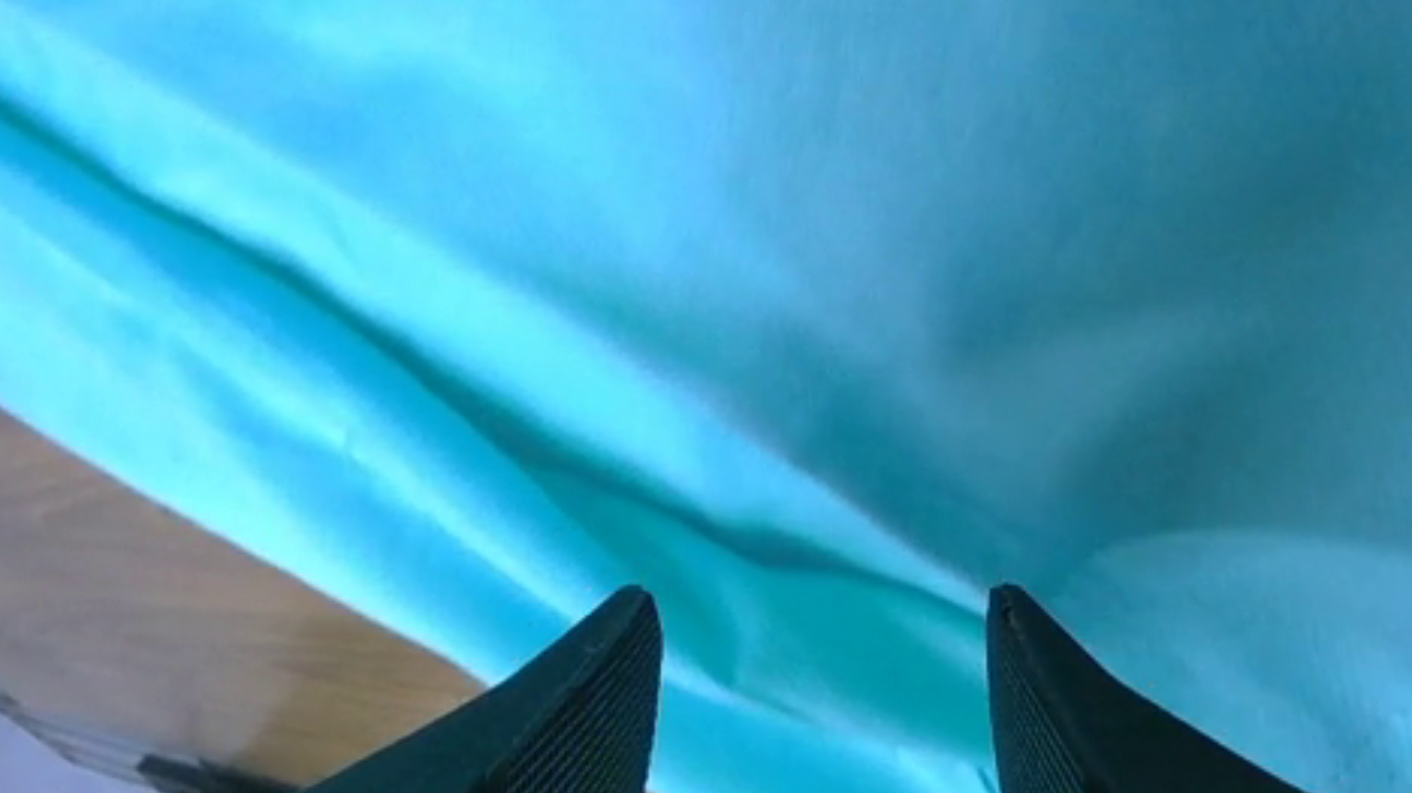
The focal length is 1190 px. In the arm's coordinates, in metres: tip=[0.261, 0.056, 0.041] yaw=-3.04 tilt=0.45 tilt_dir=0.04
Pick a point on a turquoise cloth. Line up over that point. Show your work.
Turquoise cloth: at (819, 182)
Where the gripper would land: (905, 460)
Error right in the image ≈ -0.011 m
Error up in the image ≈ 0.044 m
Image right, in the arm's axes = (cos(yaw), sin(yaw)) = (cos(-3.04), sin(-3.04)) = (-0.995, -0.101)
Image up, in the arm's axes = (-sin(yaw), cos(yaw)) = (0.101, -0.995)
Move = error right × image right + error up × image up = -0.011 × (-0.995, -0.101) + 0.044 × (0.101, -0.995) = (0.015, -0.043) m
Target = tip + move = (0.261, 0.056) + (0.015, -0.043) = (0.276, 0.013) m
Length of the move = √(0.015² + (-0.043)²) = 0.046 m
Already lined up (within 0.02 m)? 0.046 ≥ 0.02, so no
